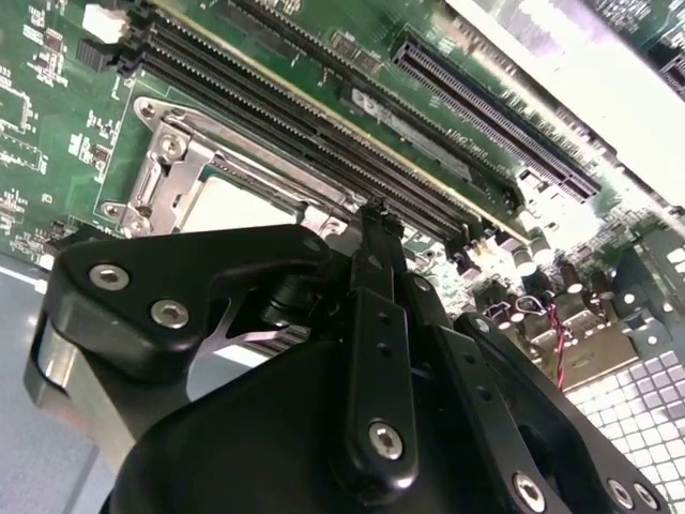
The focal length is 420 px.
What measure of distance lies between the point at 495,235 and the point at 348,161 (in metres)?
0.063

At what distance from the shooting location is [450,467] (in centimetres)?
7.2

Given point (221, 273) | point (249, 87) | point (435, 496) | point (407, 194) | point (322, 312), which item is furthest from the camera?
point (407, 194)

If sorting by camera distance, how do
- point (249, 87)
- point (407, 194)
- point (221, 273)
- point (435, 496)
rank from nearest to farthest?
point (435, 496), point (221, 273), point (249, 87), point (407, 194)

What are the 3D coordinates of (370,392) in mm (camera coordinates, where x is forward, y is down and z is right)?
(70, 23, 5)

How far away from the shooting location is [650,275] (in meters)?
0.176

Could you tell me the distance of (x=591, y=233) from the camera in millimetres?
177

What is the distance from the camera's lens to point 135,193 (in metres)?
0.168

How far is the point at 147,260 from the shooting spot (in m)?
0.079

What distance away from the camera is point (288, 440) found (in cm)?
6.4

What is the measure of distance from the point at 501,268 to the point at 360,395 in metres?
0.144

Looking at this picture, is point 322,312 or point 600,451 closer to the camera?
point 600,451

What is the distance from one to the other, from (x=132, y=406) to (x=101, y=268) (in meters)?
0.024

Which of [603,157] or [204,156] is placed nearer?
[603,157]

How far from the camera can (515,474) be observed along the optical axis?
0.214 ft

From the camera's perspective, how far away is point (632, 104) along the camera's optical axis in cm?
6.8

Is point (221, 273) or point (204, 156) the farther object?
point (204, 156)

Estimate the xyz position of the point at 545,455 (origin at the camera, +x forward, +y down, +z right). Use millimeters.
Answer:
(89, 42, 43)

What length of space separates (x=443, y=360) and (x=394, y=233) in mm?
69

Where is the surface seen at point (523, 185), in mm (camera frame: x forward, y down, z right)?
(162, -27, 70)

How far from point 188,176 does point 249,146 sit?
0.026 m

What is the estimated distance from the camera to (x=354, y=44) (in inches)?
5.11
